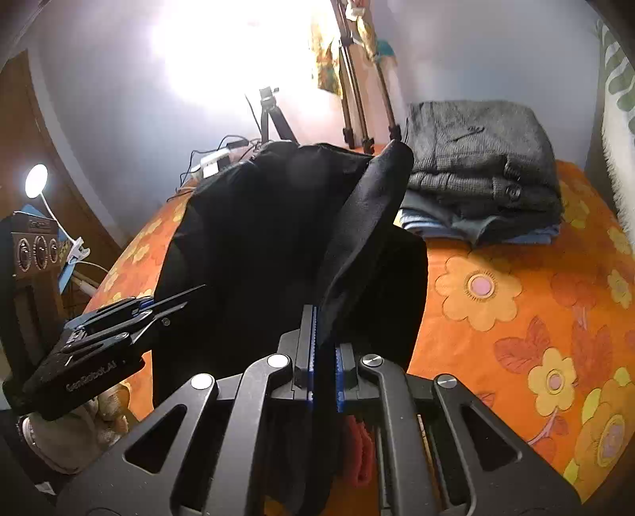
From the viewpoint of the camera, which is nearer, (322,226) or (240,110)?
(322,226)

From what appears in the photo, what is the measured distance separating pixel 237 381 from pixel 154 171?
3.611 ft

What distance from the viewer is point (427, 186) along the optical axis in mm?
272

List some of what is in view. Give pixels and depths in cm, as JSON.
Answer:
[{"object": "orange flower-print bedspread", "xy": [515, 298], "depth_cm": 19.9}]

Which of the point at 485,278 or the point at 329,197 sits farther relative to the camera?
the point at 485,278

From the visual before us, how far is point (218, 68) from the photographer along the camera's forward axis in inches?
18.28

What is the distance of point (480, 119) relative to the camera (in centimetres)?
27.1

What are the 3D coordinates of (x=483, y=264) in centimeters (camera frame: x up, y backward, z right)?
(-1.6, -24.1, 19.3)

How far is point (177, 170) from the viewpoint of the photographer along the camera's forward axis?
793mm

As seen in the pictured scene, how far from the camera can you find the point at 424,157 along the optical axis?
279mm

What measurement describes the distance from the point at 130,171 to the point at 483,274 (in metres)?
1.37

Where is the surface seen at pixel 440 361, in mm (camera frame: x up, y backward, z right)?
(-99, -187, 110)

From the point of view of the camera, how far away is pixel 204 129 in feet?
2.04

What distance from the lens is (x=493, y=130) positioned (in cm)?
23.8

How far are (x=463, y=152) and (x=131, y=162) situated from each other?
1.26 metres

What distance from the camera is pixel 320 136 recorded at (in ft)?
1.82

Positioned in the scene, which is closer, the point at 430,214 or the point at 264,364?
the point at 264,364

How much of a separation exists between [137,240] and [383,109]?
2.400 feet
